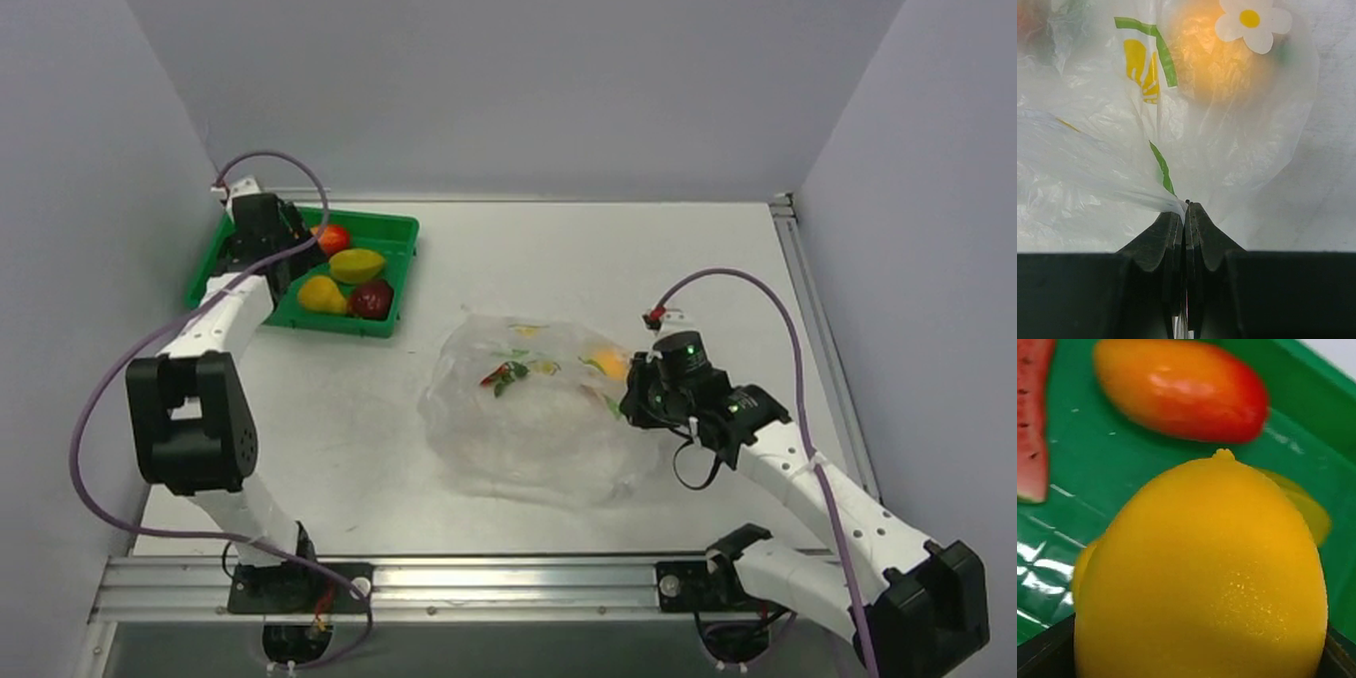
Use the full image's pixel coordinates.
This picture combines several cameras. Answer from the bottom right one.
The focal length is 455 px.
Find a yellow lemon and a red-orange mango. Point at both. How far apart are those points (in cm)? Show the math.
Yellow lemon: pixel (1199, 613), depth ≈ 10.0 cm
Red-orange mango: pixel (1183, 386), depth ≈ 26.9 cm
Offset in the image plane ≈ 12.0 cm
Depth offset = 26.9 − 10.0 = 16.9 cm
Straight-line distance = √(offset in the image plane² + depth offset²) = √(12.0² + 16.9²) = 20.7 cm
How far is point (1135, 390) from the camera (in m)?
0.271
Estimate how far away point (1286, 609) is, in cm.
10.4
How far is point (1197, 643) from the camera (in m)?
0.100
